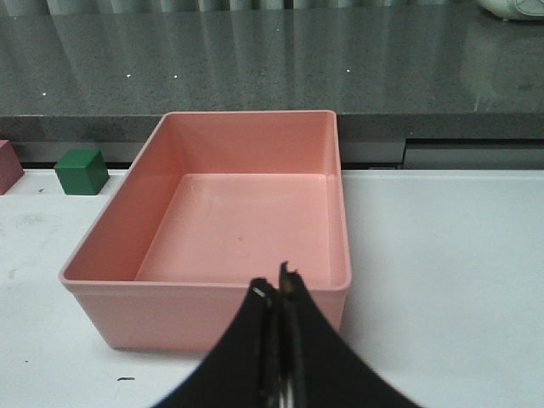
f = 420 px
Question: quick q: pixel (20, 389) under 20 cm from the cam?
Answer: Nope

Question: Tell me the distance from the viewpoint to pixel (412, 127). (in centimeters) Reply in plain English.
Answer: Looking through the camera, pixel (412, 127) is about 58.8 cm away.

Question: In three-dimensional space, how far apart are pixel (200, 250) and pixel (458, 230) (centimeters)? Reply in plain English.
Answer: Measured in 3D, the distance from pixel (200, 250) to pixel (458, 230) is 31.6 cm.

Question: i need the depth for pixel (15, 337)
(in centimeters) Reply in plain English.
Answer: From the viewpoint of this photo, pixel (15, 337) is 42.5 cm away.

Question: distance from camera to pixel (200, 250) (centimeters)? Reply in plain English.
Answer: Pixel (200, 250) appears at a camera distance of 50.7 cm.

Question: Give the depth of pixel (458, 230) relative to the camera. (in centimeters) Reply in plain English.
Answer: In camera coordinates, pixel (458, 230) has a depth of 51.5 cm.

